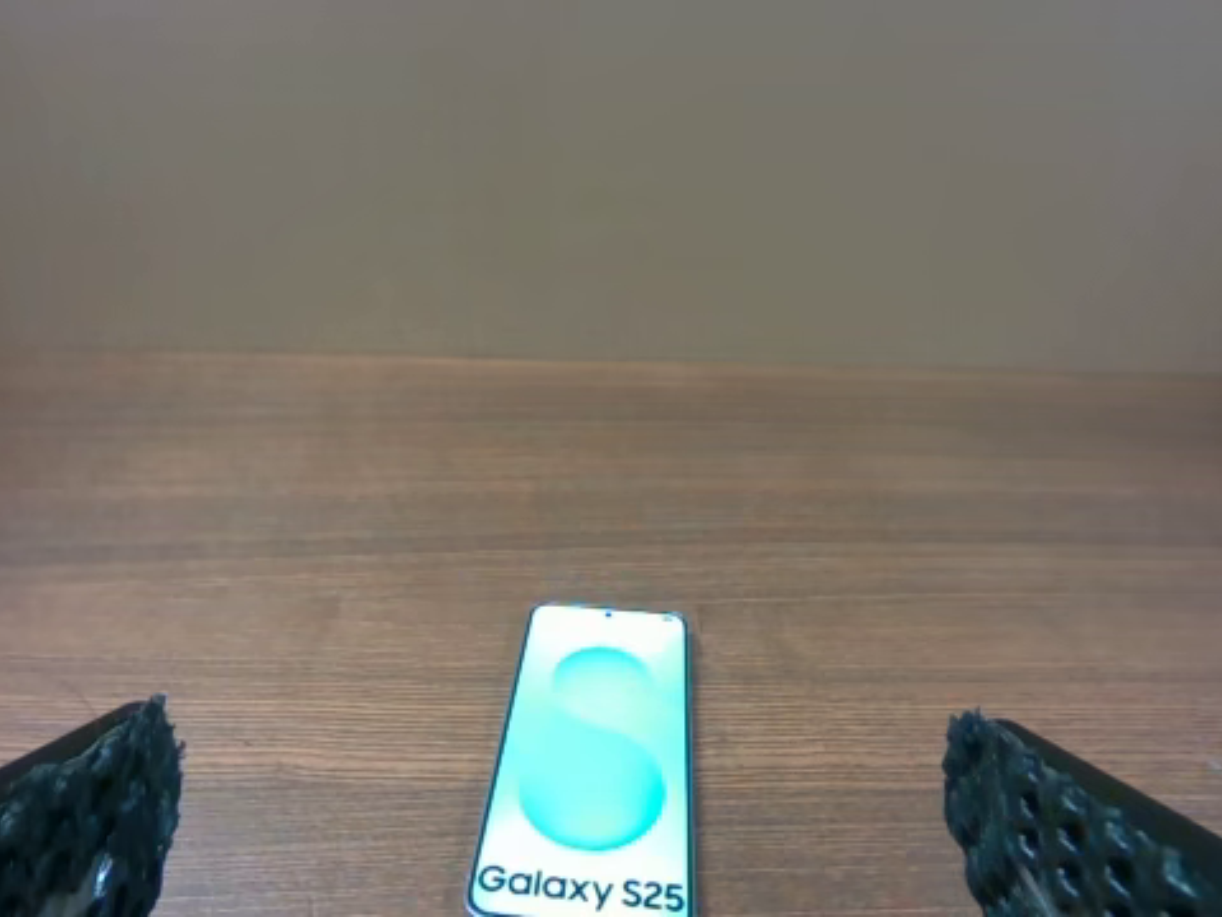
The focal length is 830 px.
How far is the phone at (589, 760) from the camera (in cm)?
28.7
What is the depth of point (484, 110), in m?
0.534
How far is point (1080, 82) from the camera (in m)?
0.538
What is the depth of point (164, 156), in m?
0.543
